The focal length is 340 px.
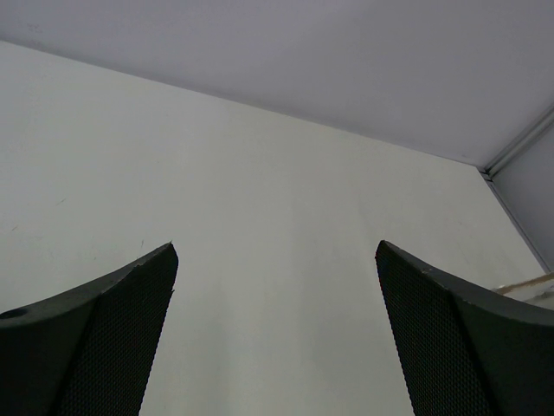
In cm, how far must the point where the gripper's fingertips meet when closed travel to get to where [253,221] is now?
36.2

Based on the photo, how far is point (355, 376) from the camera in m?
0.41

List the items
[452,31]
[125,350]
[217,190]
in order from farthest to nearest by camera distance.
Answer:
[452,31] > [217,190] > [125,350]

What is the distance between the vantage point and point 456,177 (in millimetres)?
821

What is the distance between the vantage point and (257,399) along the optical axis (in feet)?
1.18

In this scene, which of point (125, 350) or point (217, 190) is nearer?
point (125, 350)

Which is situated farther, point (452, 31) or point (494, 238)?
point (494, 238)

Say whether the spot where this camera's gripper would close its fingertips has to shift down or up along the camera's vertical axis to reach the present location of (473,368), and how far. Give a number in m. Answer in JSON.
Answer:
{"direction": "down", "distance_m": 0.017}

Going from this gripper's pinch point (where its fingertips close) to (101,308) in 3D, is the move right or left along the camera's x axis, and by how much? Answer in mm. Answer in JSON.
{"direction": "left", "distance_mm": 45}

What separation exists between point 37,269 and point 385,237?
0.50 metres

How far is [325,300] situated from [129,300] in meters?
0.39

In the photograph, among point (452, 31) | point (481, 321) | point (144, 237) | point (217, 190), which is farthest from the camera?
point (452, 31)

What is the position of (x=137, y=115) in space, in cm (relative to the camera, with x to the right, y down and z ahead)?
(-24.1, -16.0, 56.8)

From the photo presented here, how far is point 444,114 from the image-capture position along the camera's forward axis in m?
0.79

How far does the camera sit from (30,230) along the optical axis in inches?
15.30

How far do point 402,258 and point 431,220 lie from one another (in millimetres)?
610

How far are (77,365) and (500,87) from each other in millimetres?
918

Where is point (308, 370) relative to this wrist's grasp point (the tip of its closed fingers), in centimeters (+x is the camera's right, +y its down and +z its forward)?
(3.6, 17.1, 24.8)

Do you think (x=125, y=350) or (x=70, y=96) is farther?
(x=70, y=96)

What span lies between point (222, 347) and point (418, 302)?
32.3 cm

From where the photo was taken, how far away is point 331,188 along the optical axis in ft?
2.04

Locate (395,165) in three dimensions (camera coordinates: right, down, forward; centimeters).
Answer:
(25.6, -10.0, 75.1)

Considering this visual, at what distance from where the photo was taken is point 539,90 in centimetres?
76.7

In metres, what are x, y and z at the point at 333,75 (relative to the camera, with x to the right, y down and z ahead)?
(0.109, -0.275, 0.687)

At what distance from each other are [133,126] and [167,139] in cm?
5.8

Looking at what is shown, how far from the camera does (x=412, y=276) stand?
0.352 feet

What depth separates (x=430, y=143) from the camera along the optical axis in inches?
33.73
